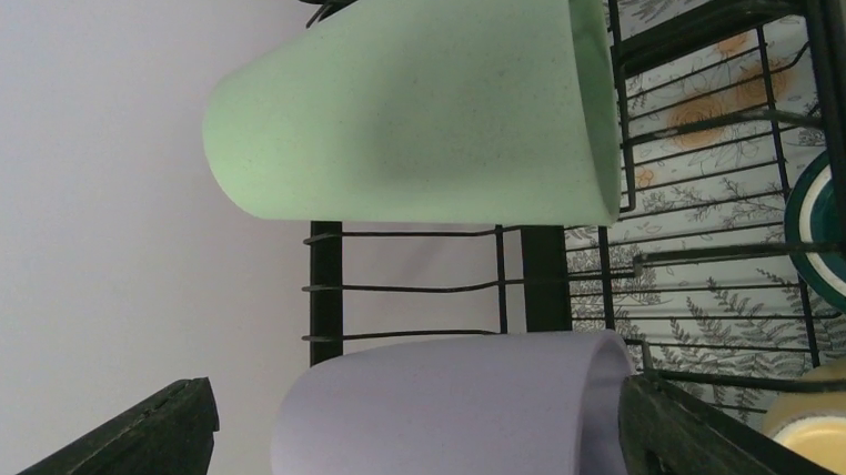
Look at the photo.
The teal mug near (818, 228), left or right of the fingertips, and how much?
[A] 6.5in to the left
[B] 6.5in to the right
B
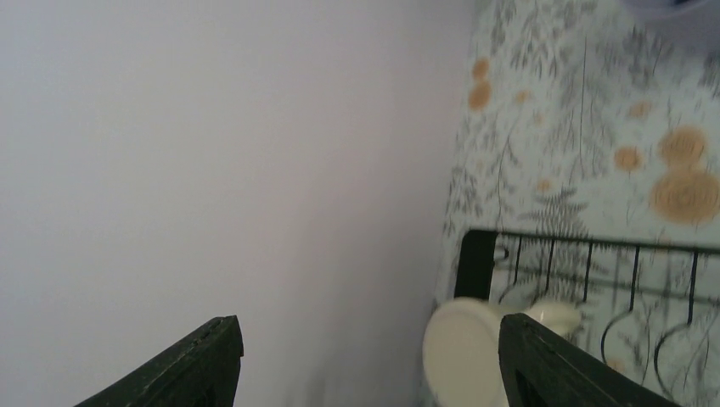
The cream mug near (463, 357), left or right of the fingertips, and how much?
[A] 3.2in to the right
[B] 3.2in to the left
A
